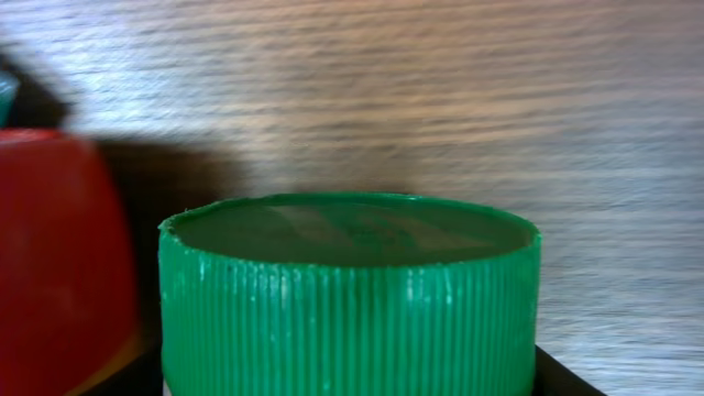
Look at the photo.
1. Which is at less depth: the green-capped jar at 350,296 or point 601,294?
The green-capped jar at 350,296 is nearer.
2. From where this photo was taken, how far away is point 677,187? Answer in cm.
I'd say 10 centimetres.
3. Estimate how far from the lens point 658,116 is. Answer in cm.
Estimated at 9 centimetres.
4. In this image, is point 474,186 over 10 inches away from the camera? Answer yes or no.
no
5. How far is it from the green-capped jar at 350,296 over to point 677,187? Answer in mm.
Estimated: 104 millimetres.
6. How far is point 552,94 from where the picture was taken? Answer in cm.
Maybe 9 centimetres.
